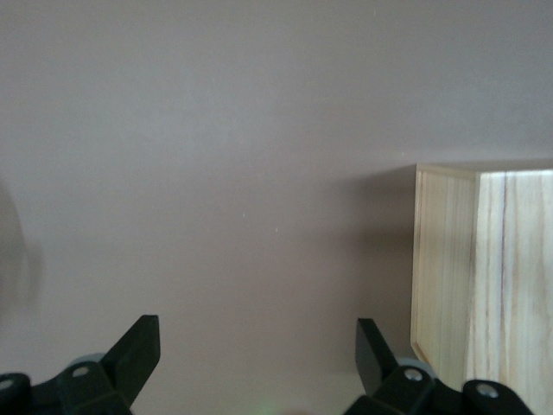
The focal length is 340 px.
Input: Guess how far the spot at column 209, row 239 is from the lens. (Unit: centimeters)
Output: 62.9cm
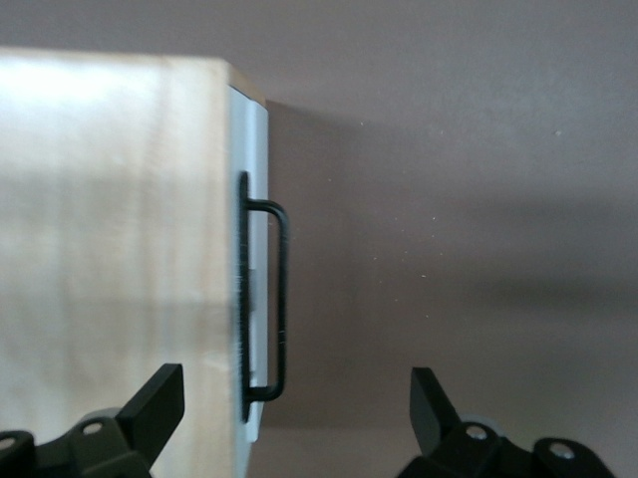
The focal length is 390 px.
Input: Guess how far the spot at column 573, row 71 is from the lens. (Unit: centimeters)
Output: 41.5cm
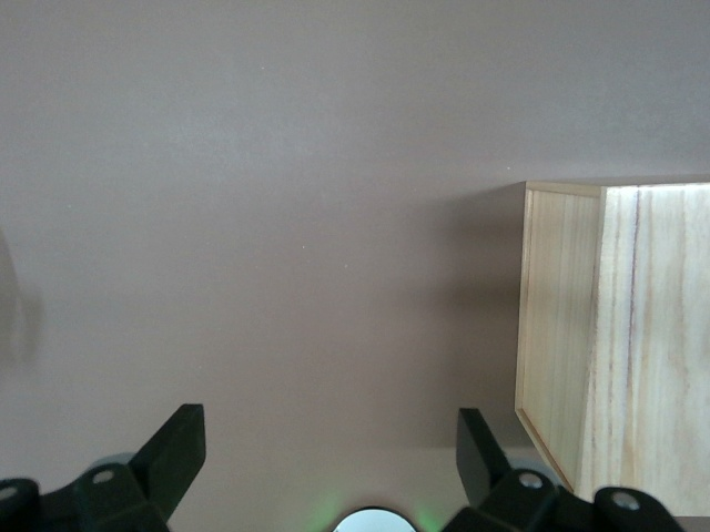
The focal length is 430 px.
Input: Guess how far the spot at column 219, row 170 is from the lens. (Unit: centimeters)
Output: 59.5cm
